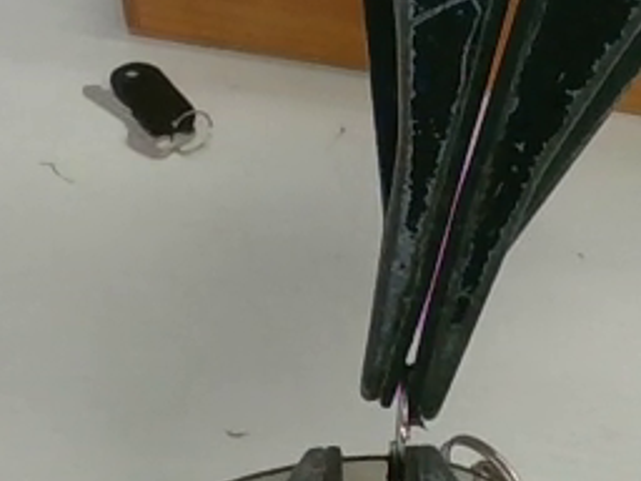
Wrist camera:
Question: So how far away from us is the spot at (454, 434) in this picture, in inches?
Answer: 12.0

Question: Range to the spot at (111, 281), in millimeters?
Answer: 346

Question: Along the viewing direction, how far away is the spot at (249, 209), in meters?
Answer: 0.371

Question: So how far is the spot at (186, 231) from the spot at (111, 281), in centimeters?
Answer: 3.4

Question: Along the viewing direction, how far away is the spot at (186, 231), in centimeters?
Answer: 36.3

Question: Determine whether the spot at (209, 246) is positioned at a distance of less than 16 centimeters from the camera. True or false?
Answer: false

